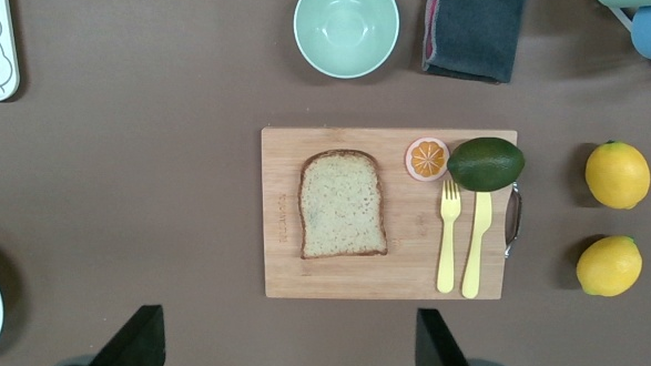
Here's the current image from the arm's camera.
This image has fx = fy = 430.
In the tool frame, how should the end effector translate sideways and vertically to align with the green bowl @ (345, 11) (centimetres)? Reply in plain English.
The alignment correction needed for the green bowl @ (345, 11) in the gripper's frame is 4.3 cm right and 20.1 cm up.
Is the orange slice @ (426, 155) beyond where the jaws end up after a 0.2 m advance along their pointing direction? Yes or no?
Yes.
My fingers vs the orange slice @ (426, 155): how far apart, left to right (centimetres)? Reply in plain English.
I need to move sideways to line up with the orange slice @ (426, 155), and the move is 14.8 cm right.
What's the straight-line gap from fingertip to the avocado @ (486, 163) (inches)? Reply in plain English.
From the end effector fingertips to the avocado @ (486, 163) it is 15.5 in.
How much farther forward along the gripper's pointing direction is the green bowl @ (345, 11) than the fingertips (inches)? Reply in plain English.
Measured along the approach axis, the fingertips are short of the green bowl @ (345, 11) by 15.1 in.
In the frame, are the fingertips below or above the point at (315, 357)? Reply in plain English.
The fingertips appear above the point at (315, 357) in the frame.
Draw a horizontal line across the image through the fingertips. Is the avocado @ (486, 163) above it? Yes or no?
Yes.
